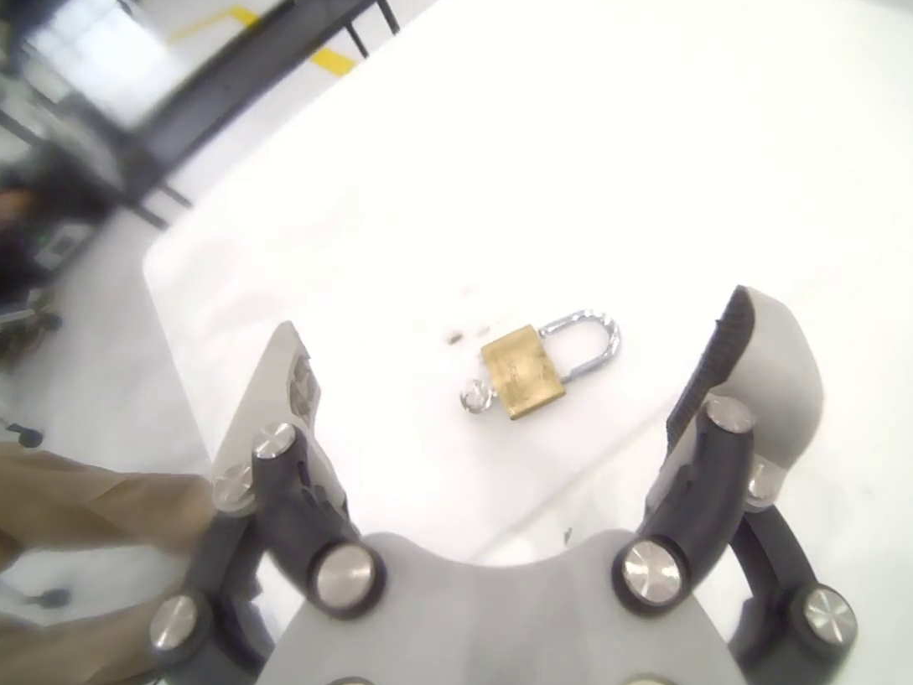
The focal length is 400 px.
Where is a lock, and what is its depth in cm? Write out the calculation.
Pixel: (525, 379)
Opposite edges: (461, 402), (616, 323)
Span in pixels = √((616 - 461)² + (402 - 323)²) = 174 px
Physical span ≈ 10.2 cm
Depth = focal length × physical span / span in pixels = 400 × 10.2 / 174 = 23.4 cm
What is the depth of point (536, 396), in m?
0.218
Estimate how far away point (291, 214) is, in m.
0.358
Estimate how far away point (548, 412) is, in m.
0.223
